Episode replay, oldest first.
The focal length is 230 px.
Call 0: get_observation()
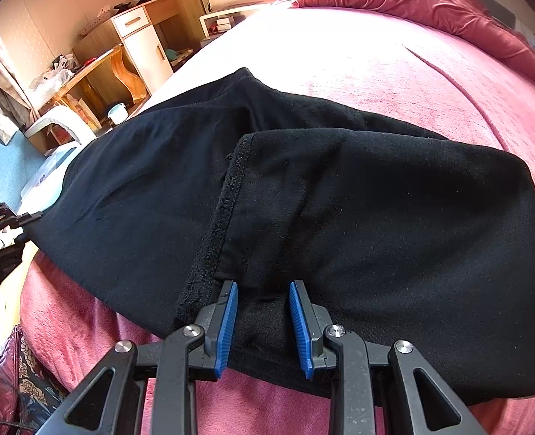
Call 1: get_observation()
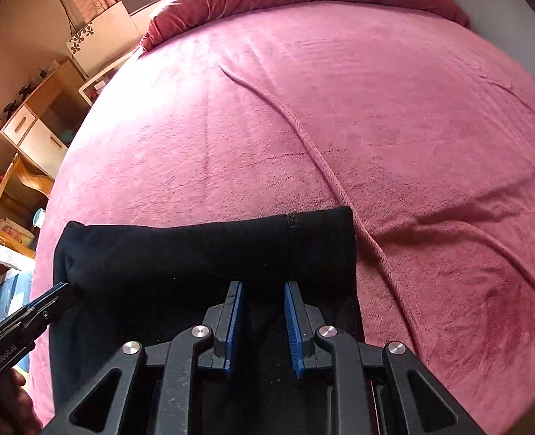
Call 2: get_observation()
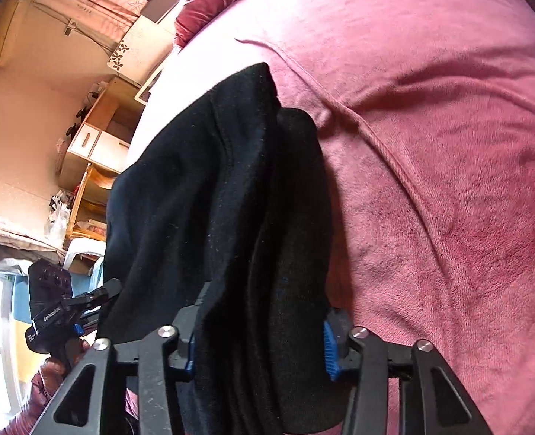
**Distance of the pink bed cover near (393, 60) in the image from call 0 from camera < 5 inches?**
No

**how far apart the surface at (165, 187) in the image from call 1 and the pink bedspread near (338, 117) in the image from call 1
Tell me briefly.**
Straight line: 8.0 inches.

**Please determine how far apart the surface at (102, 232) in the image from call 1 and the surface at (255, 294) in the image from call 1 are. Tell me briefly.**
It's about 6.4 inches.

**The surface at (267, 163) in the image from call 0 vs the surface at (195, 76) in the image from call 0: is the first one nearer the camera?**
Yes

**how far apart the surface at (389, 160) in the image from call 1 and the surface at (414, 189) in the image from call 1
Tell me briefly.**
Estimated: 1.4 inches.

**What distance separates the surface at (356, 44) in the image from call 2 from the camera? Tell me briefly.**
Somewhere near 5.8 inches.

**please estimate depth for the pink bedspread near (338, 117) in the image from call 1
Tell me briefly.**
Close to 8.8 inches.

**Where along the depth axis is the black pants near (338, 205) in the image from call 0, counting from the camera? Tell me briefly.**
It's roughly 4.7 inches from the lens.

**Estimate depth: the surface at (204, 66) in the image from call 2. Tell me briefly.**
The camera is 14.8 inches from the surface at (204, 66) in the image from call 2.

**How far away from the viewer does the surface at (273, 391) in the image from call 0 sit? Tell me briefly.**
Roughly 4.1 inches.

